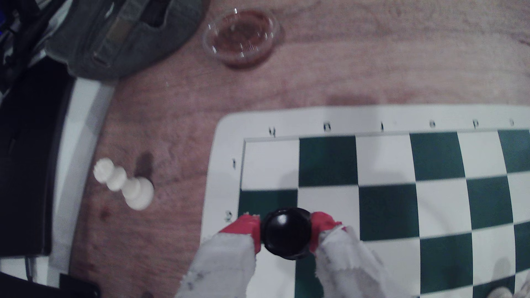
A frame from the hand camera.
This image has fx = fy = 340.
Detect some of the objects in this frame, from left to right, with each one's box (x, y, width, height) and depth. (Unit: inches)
- gray cap: [46, 0, 156, 80], 9.0 in
- white chess piece: [93, 158, 61, 53], 8.4 in
- green white chessboard: [201, 105, 329, 193], 7.4 in
- clear plastic container: [203, 8, 77, 60], 9.7 in

